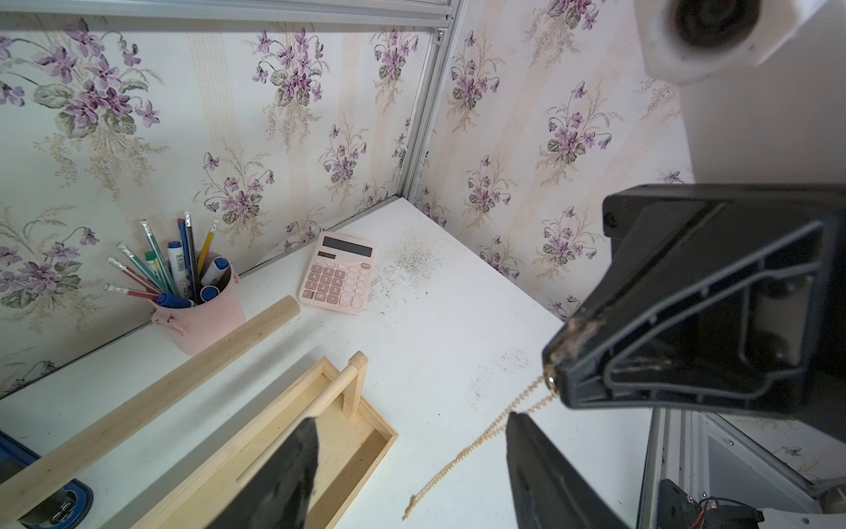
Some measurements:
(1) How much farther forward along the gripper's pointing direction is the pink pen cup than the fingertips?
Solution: 24.4 centimetres
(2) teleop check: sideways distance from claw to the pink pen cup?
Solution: Left: 28.2 centimetres
